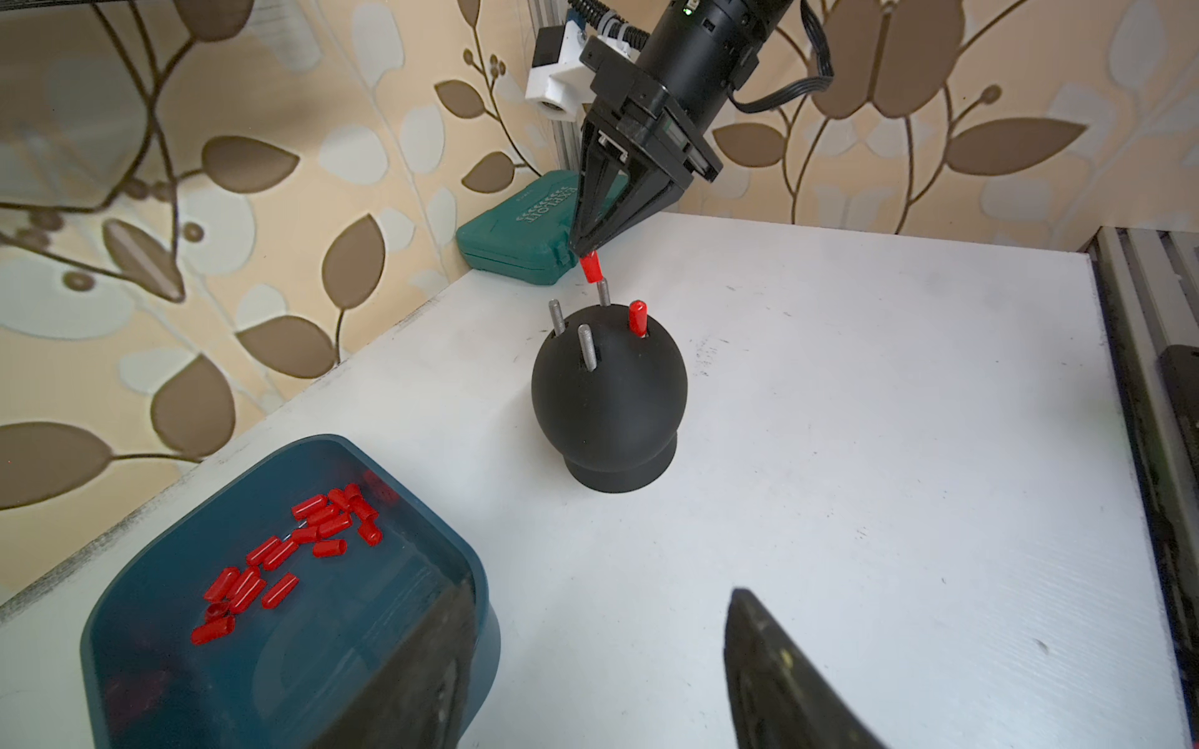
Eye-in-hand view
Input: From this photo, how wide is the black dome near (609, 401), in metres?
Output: 0.11 metres or so.
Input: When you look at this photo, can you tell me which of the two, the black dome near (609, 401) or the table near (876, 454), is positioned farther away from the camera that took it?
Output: It's the table.
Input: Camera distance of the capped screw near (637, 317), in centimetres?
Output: Depth: 27 centimetres.
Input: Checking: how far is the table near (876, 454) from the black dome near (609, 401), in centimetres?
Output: It comes to 21 centimetres.
